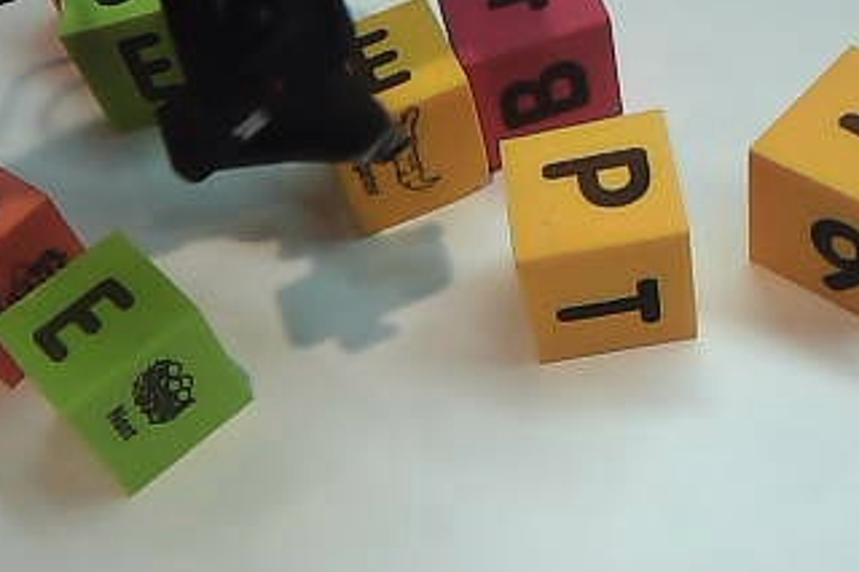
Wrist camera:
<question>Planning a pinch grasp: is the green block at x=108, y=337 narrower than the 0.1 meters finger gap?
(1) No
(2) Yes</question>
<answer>2</answer>
